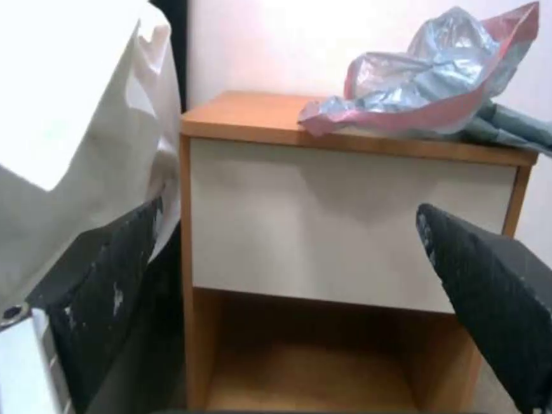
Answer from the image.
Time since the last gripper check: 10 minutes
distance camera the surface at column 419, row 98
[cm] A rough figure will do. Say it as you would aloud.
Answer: Twenty-five centimetres
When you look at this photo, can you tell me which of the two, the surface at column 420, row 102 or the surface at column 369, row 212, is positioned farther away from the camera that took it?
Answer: The surface at column 369, row 212
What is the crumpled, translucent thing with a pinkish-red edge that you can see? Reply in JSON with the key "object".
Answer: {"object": "plastic bag"}
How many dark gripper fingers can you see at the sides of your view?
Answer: Two fingers
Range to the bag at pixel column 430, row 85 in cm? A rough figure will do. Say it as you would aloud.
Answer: Twenty-five centimetres
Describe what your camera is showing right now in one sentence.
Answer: Between my two dark gripper fingers is a wooden cabinet with a pale front panel and an open space below it, with crumpled plastic on top and a white sheet-like material on the left.
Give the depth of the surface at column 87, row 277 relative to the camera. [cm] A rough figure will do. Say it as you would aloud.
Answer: Eight centimetres
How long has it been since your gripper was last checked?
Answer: My gripper was last checked 10 minutes ago.
